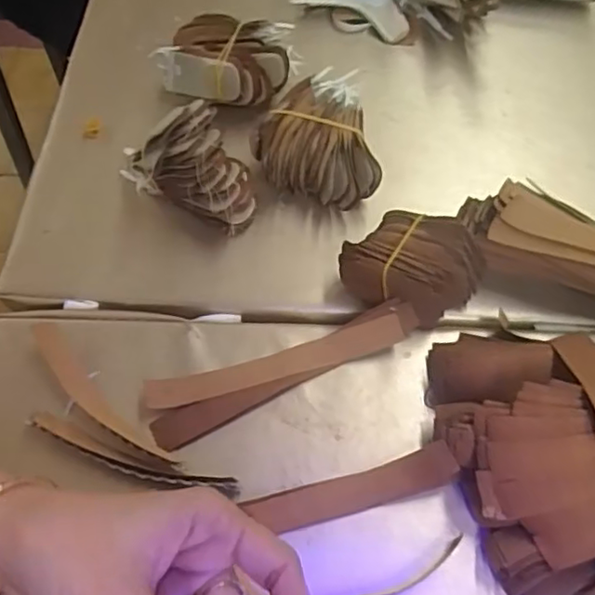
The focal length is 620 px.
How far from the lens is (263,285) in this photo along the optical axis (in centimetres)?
44.3

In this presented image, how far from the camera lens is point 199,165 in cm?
41.1

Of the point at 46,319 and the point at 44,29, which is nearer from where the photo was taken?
the point at 46,319

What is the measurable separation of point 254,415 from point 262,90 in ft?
0.818

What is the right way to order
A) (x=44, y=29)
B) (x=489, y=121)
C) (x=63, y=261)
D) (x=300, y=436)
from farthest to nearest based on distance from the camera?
1. (x=44, y=29)
2. (x=489, y=121)
3. (x=63, y=261)
4. (x=300, y=436)

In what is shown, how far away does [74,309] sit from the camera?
0.432 meters

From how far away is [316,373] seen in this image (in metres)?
0.403

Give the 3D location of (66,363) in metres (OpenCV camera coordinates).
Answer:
(-0.149, 0.042, 0.403)

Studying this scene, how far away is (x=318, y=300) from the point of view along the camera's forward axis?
0.440m

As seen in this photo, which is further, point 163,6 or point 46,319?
point 163,6

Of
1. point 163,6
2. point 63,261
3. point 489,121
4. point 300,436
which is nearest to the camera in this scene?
point 300,436

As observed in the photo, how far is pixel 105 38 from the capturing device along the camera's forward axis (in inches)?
22.05

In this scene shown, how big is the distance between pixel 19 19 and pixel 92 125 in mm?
454

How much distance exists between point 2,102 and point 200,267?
0.799 m

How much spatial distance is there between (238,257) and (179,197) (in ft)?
0.193

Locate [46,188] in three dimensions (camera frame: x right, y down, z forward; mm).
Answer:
(-193, -84, 479)

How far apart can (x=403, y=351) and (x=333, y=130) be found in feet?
0.545

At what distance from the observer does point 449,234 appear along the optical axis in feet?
1.292

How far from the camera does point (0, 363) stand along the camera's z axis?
0.410 metres

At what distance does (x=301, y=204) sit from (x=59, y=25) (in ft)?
1.754

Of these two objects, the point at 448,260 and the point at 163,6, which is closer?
the point at 448,260

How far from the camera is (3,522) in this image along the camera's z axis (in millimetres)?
243

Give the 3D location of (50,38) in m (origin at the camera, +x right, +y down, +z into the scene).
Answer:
(-0.334, -0.350, 0.843)
